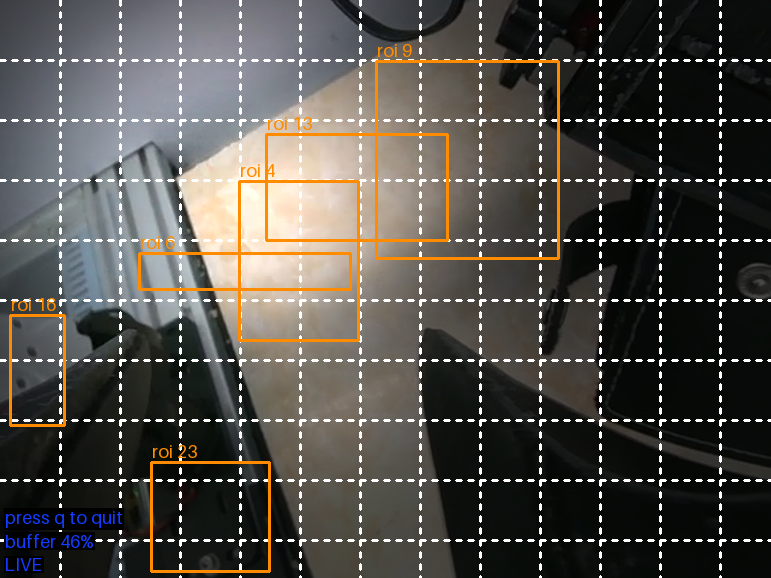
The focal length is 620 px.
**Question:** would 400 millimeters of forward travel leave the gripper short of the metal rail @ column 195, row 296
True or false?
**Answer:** false

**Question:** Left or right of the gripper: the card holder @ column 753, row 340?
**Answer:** right

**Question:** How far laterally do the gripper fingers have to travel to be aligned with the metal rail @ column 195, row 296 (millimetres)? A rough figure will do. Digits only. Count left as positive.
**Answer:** 85

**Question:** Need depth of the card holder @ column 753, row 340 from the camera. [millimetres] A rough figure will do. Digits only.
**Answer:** 148

